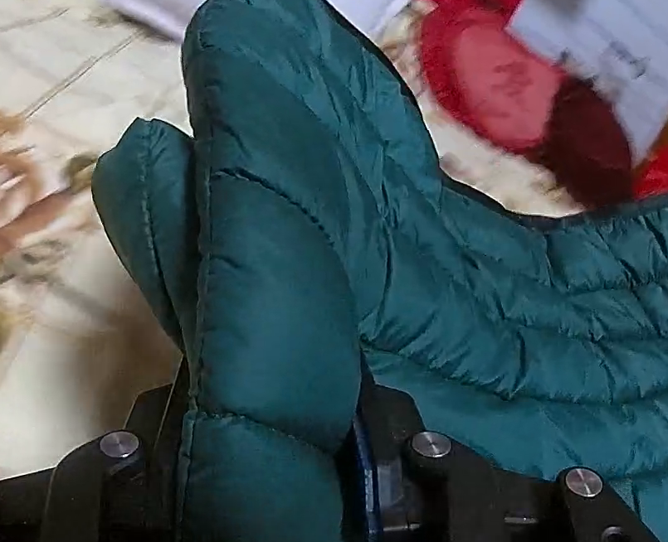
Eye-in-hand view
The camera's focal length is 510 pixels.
From where this photo was taken, how far away is the surface at (496, 189)? Tell me briefly. Answer: Approximately 80.7 cm.
What is the Euclidean distance between the surface at (497, 490) and the surface at (52, 285)? Tell me briefly. Answer: approx 28.7 cm
Camera distance of the surface at (451, 477)? Tell me briefly. Answer: About 7.2 cm from the camera.
The surface at (379, 28) is how far from the surface at (496, 189)? Tell me briefly. Answer: My estimate is 34.7 cm.
Guess how far the surface at (52, 285) is from the lens. Tell me briefly. Answer: I'd say 27.9 cm.
